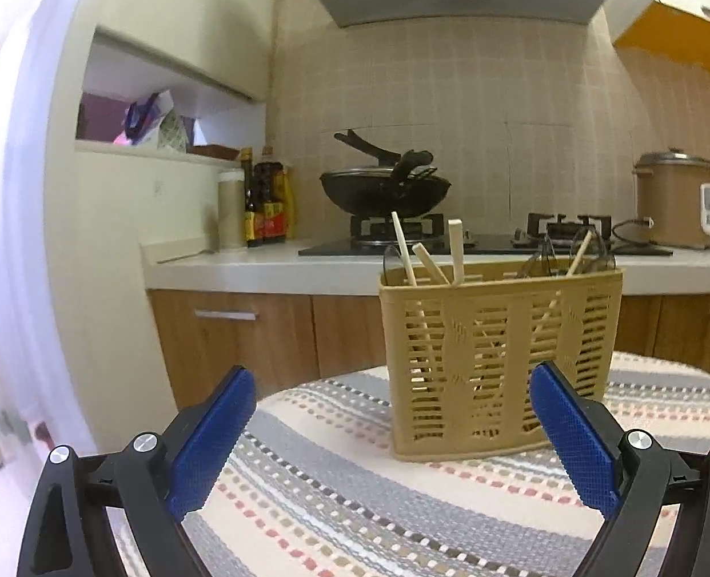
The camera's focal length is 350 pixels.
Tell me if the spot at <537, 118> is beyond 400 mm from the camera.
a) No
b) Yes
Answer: b) Yes
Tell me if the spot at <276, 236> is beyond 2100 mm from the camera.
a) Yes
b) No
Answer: b) No
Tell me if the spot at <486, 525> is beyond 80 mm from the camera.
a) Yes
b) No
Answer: a) Yes
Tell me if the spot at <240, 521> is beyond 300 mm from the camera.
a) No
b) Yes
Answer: a) No
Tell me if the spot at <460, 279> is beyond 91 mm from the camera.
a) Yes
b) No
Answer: a) Yes
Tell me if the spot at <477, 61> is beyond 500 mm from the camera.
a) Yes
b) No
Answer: a) Yes
